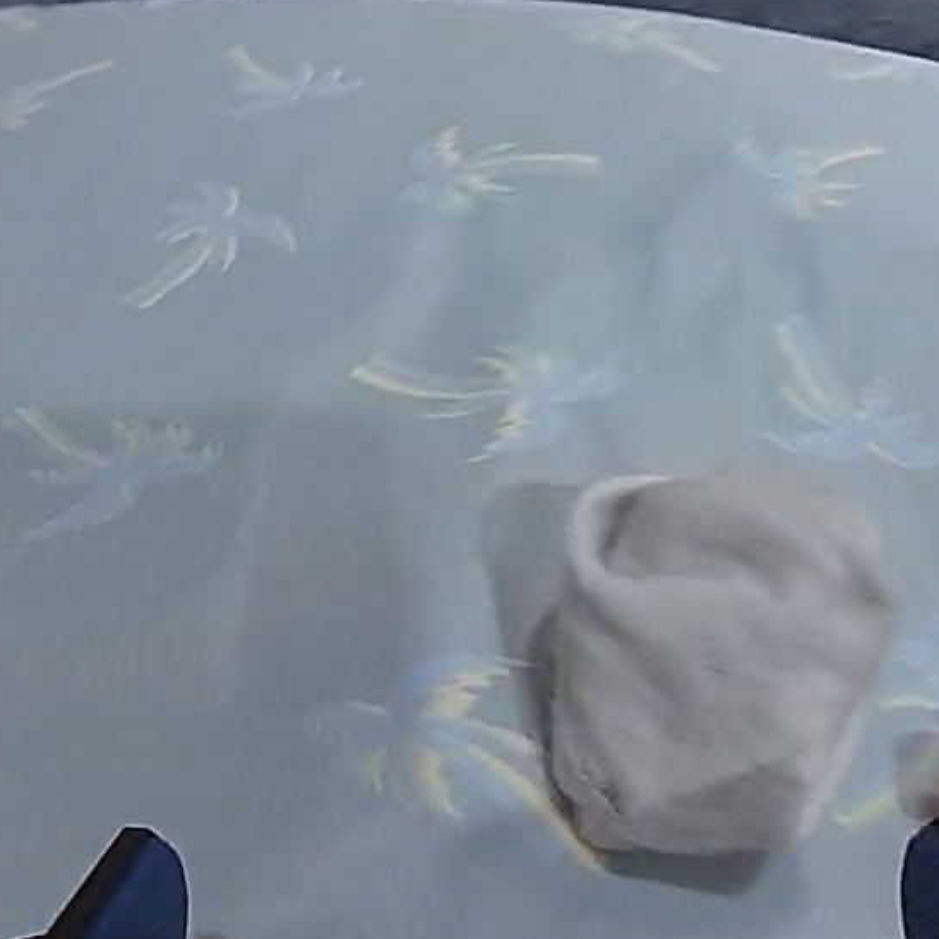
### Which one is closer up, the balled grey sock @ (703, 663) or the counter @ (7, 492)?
the balled grey sock

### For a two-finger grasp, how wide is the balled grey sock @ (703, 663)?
roughly 2.0 inches

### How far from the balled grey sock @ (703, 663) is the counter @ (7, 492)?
roughly 6.2 inches

